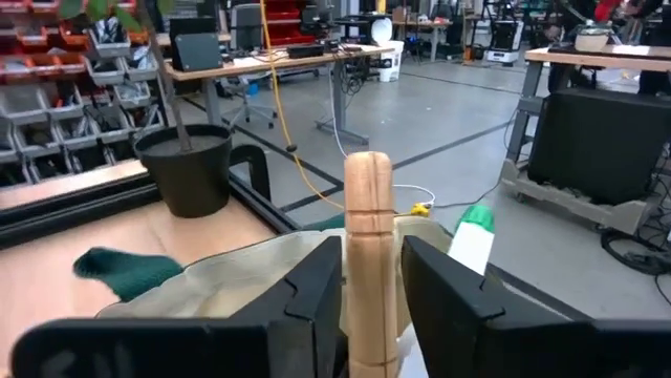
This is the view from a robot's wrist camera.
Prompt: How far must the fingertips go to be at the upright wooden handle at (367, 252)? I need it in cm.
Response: 0.2 centimetres.

